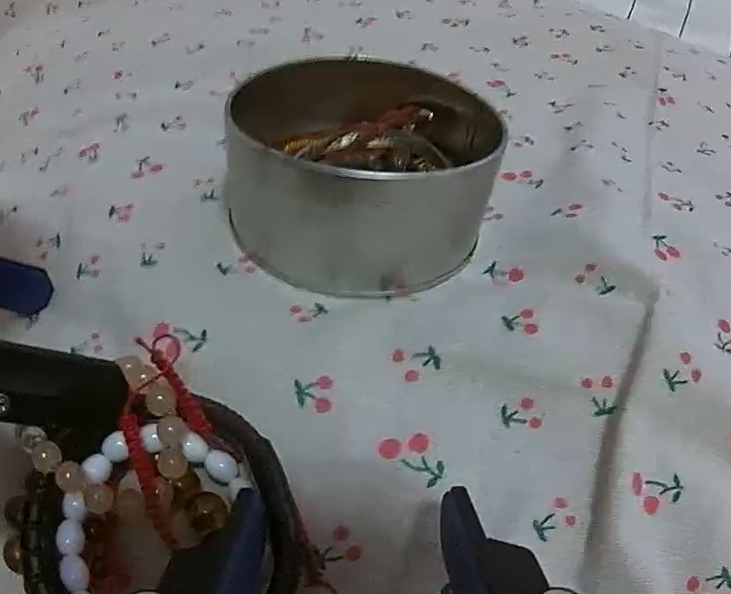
What's the distance from my viewpoint to point (478, 231) in mm? No need to be exact. Reply in plain English.
The scene depth at point (478, 231) is 198 millimeters.
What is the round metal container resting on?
A cherry-patterned cloth.
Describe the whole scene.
An open, round metal tin holding some reddish and gold-colored items stands on a pale cloth printed with small cherries. At the lower left is a bunch of beaded and corded bracelets in white, peach, brown, red and black. The dark tips of a gripper show at the bottom edge.
Check whether the distance from the camera to the sheet @ (657, 314) exceeds 70 millimeters.
Yep
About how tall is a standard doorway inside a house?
A standard interior doorway is about two meters tall.
Please verify whether the lens is less than 400 millimeters from point (675, 166).
Yep
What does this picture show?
It shows a round metal tin and a bunch of bracelets on a pale cherry-print cloth, with gripper tips in the foreground.
